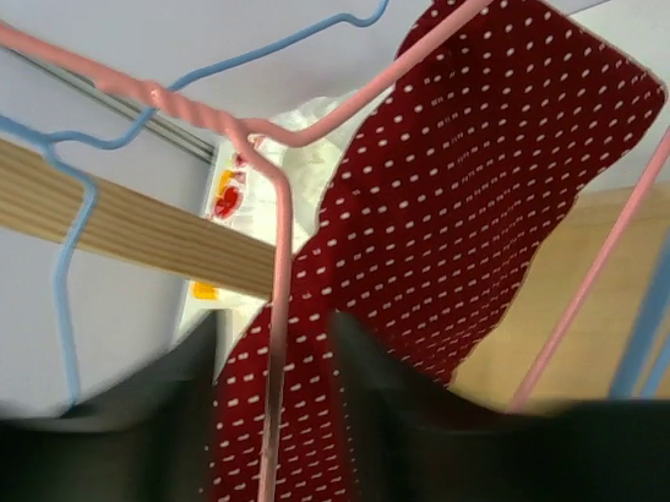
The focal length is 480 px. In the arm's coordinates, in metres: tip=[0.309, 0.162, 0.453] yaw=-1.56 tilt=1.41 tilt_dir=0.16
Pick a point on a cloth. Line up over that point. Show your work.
Cloth: pixel (464, 169)
Spot straight below the gripper: (604, 442)
Gap right in the picture ≈ 0.051 m, after correcting for the viewing angle (in raw pixels, the point is left of the landing spot)
Gap up in the picture ≈ 0.058 m
Picture right, in the arm's axes = (cos(yaw), sin(yaw)) = (cos(-1.56), sin(-1.56)) = (0.011, -1.000)
Picture up, in the arm's axes = (-sin(yaw), cos(yaw)) = (1.000, 0.011)
Move = gap right × picture right + gap up × picture up = 0.051 × (0.011, -1.000) + 0.058 × (1.000, 0.011) = (0.059, -0.050) m
Goal = tip + move = (0.309, 0.162) + (0.059, -0.050) = (0.368, 0.112) m
Length of the move = √(0.059² + (-0.050)²) = 0.077 m
Lined up to begin with (within 0.02 m)? 0.077 ≥ 0.02, so no
